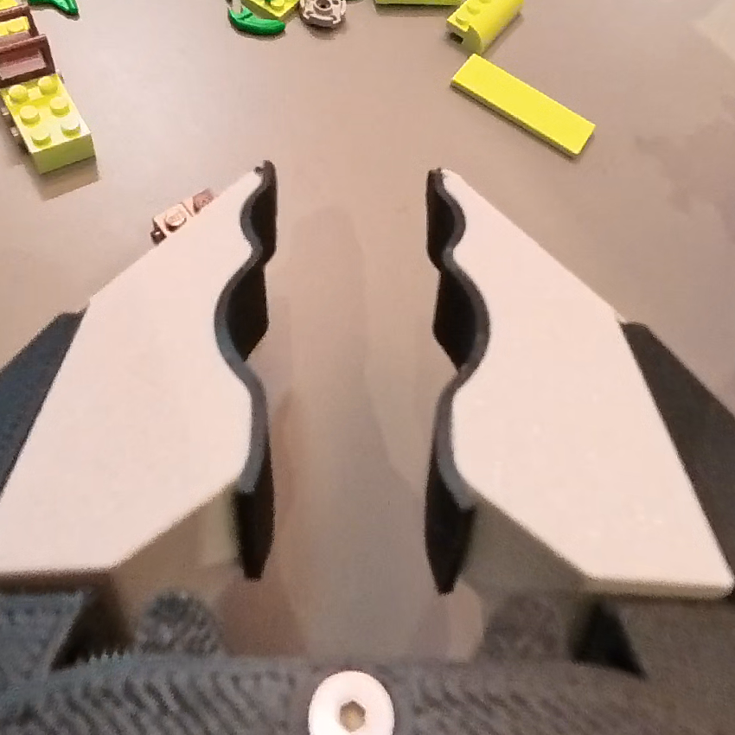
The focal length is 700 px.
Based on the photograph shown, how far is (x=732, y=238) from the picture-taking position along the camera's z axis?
0.721 feet

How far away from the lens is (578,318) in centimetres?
9.4

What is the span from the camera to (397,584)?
16.6cm

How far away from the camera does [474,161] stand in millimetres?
212

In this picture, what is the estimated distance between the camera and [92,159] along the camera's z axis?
18.7cm

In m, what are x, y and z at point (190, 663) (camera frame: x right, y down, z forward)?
(-0.014, 0.022, 0.058)

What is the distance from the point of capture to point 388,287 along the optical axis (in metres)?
0.19

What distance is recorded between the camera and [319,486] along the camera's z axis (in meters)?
0.17

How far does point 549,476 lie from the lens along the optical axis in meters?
0.08

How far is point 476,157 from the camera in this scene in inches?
8.37
